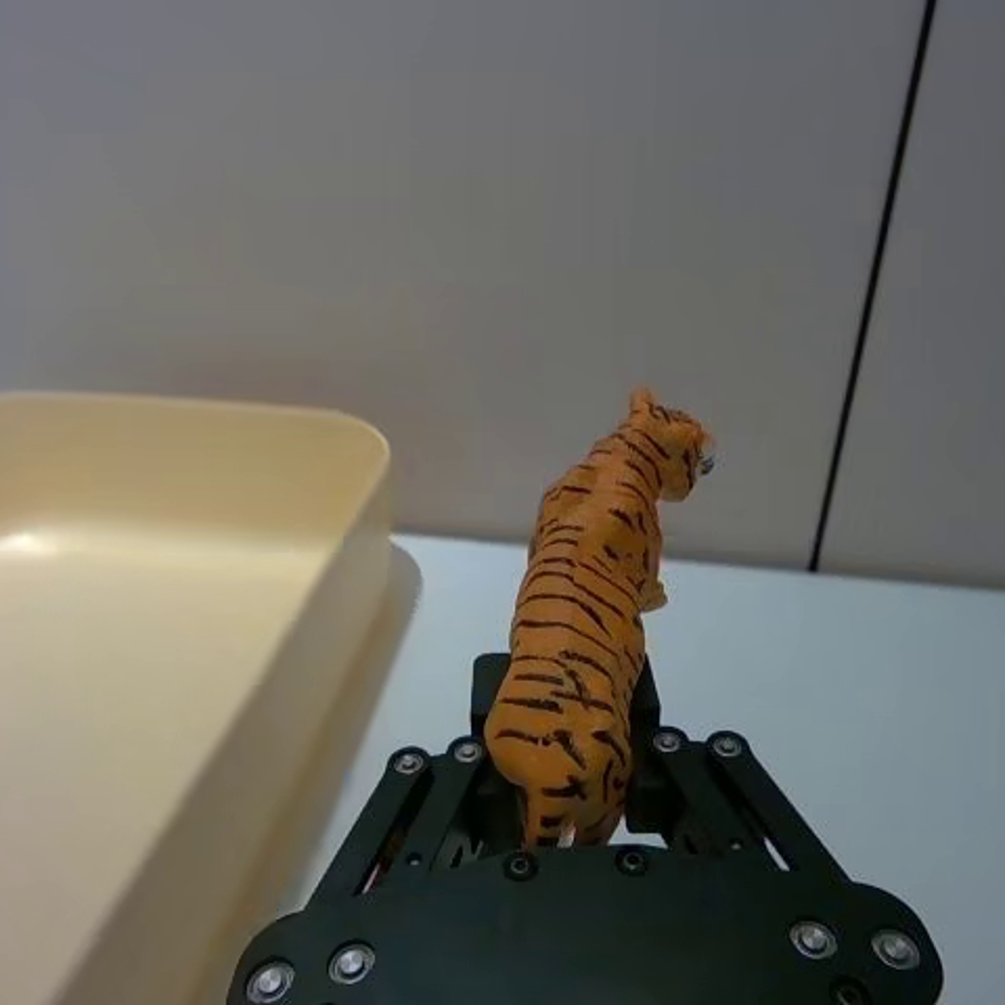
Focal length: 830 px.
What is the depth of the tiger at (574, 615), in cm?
15.8
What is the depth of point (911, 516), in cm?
41.0
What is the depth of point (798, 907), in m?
0.105
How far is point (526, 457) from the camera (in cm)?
42.4
